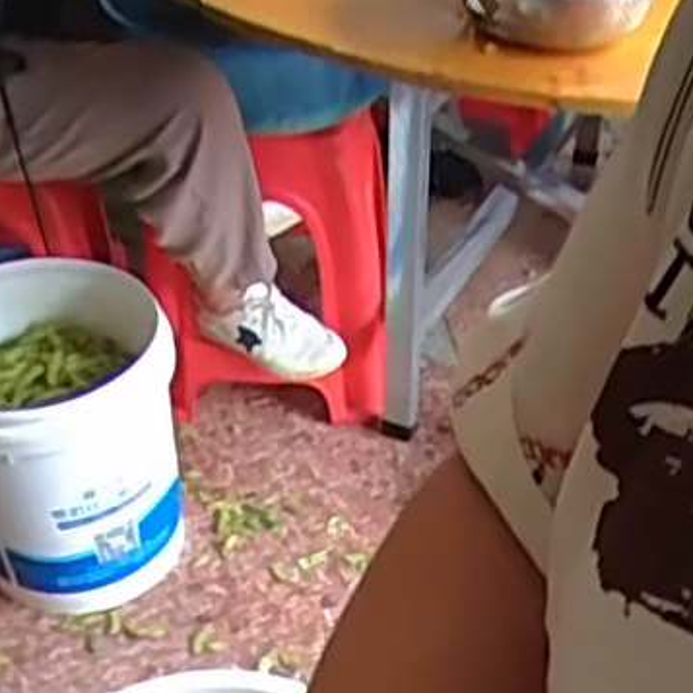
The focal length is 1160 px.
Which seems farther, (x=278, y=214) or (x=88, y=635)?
(x=278, y=214)

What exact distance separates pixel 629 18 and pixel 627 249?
2.768ft

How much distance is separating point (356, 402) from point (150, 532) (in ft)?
1.40

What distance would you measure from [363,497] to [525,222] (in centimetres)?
67.4

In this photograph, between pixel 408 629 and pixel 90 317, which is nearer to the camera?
pixel 408 629

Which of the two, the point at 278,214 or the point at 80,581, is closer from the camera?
the point at 80,581

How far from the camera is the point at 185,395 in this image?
5.964 feet

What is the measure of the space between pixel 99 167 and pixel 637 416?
4.340 ft

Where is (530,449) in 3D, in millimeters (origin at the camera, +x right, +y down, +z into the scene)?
(55, 31, 342)

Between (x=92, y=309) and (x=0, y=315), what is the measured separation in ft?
0.37

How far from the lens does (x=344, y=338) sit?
5.725 feet

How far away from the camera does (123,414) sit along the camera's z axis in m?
1.41

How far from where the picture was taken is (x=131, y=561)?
1.56 metres

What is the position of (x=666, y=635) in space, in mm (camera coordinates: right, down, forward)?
(63, 57, 219)

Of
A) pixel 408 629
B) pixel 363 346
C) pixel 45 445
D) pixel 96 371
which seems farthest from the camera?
pixel 363 346

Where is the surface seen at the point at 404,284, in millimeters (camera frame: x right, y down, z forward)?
(87, -91, 1732)

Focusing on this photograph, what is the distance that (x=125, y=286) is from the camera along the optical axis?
5.200 ft

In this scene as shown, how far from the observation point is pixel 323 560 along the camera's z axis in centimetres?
162.6

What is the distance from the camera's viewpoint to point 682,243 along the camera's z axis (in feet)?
0.79

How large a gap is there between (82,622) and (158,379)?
37.2cm

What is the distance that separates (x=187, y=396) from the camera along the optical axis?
71.69 inches

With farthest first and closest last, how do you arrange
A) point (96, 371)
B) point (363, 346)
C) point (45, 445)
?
point (363, 346) > point (96, 371) > point (45, 445)

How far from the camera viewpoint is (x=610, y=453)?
0.860 ft
